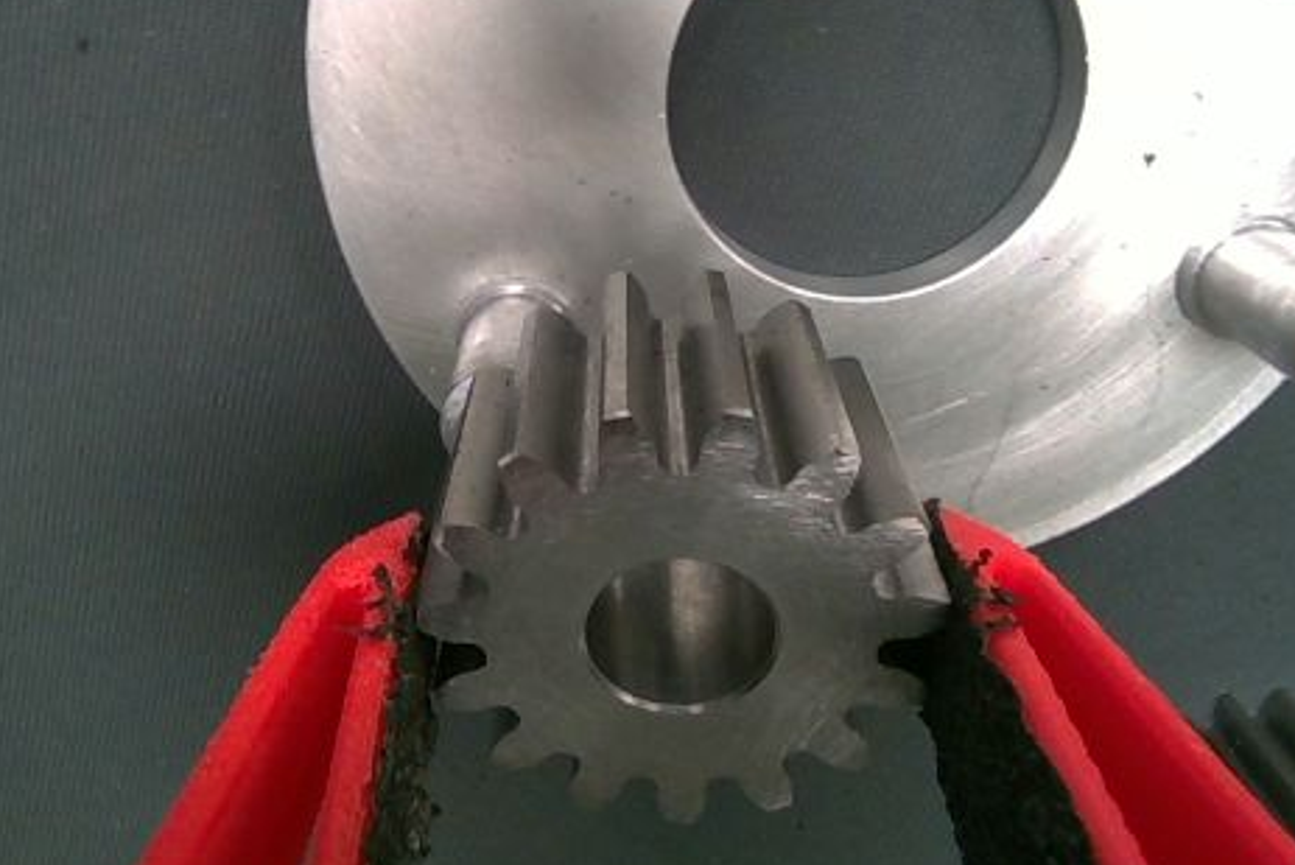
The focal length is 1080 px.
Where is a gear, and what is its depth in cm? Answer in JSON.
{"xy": [681, 555], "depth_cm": 8.1}
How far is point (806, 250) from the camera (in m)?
0.14
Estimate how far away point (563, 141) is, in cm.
13.2
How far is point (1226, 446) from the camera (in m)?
0.15
